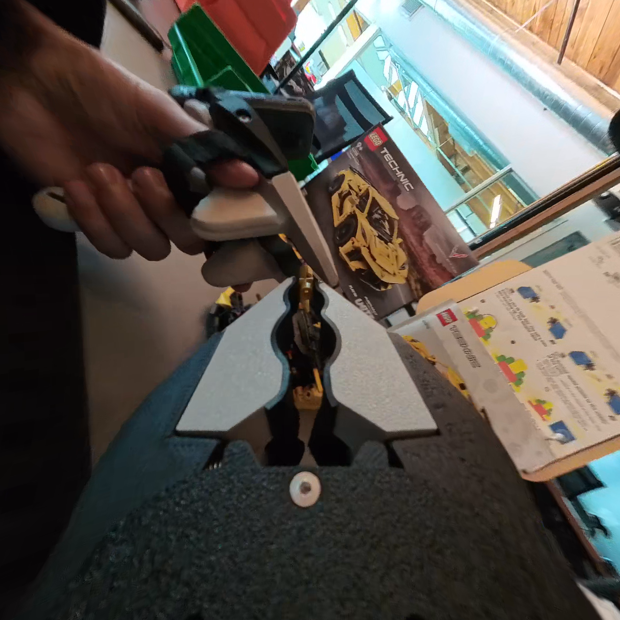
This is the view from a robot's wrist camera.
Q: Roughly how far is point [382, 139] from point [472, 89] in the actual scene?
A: Roughly 182.5 inches
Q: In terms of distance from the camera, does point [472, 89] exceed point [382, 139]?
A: Yes
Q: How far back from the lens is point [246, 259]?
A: Roughly 6.7 inches
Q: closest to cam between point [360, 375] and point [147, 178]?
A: Point [360, 375]
